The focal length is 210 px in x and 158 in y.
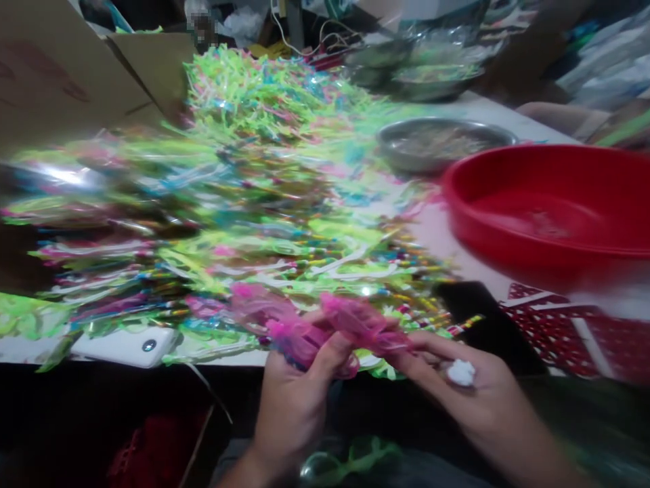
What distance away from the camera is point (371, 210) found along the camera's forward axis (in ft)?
1.765

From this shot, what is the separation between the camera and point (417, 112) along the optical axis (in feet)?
3.234

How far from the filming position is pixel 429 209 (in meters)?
0.551

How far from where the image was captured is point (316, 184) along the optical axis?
0.542 metres

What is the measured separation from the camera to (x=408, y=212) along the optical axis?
1.776 feet

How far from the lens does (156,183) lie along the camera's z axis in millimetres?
283

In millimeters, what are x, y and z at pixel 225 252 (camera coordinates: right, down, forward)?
(-144, 16, 295)

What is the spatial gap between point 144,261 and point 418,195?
609 millimetres

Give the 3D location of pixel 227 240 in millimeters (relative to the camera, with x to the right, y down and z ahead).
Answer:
(-143, -7, 297)

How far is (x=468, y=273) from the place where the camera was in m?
0.423

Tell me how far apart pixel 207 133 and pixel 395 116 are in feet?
2.439

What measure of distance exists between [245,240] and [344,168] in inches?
20.61

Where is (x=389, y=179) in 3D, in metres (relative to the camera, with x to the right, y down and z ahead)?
(0.180, -0.243, 0.643)

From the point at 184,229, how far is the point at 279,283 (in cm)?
19.8

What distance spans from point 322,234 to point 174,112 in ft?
2.891

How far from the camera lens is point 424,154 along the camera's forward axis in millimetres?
628

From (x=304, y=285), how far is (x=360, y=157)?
2.086 ft

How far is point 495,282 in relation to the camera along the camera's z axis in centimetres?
40.8
